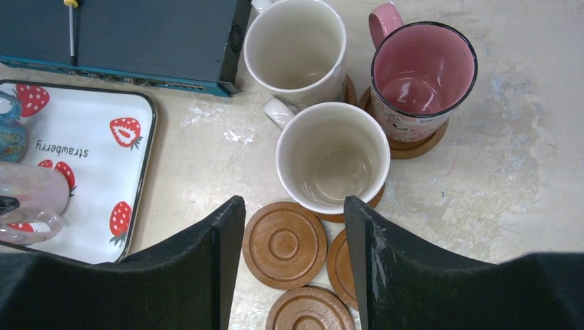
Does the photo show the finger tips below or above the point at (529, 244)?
Above.
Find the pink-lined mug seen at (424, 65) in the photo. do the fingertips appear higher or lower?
Lower.
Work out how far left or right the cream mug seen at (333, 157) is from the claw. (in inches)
1.9 in to the right.
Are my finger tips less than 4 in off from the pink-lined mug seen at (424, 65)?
No.
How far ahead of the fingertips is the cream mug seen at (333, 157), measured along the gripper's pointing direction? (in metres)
Approx. 0.167 m.
